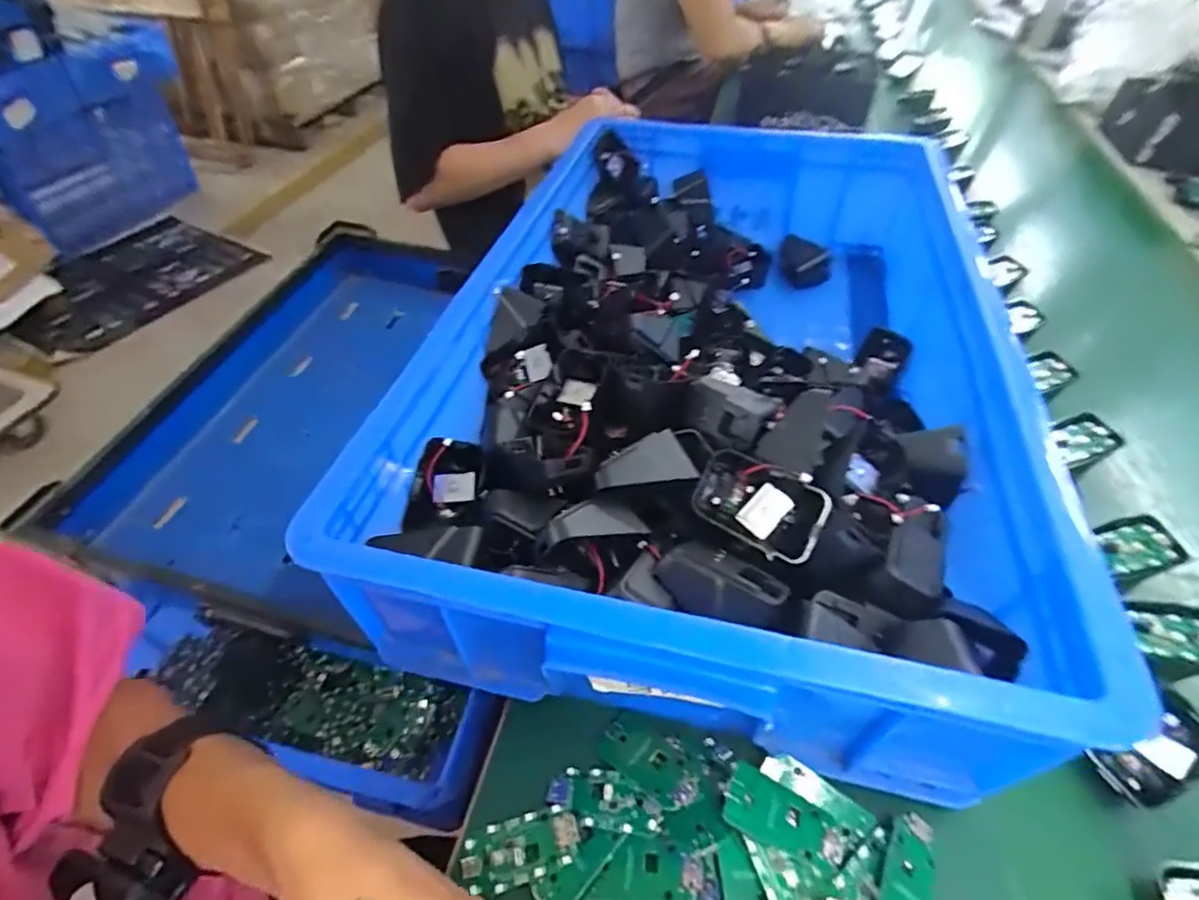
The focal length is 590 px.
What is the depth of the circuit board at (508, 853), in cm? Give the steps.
Edge pixels: (451, 875), (579, 831)
Real size: about 7.4 cm
Apparent size = sqrt((579 - 451)^2 + (875 - 831)^2) = 135 px
Distance = focal length * real size / apparent size = 590 * 7.4 / 135 = 32.3 cm
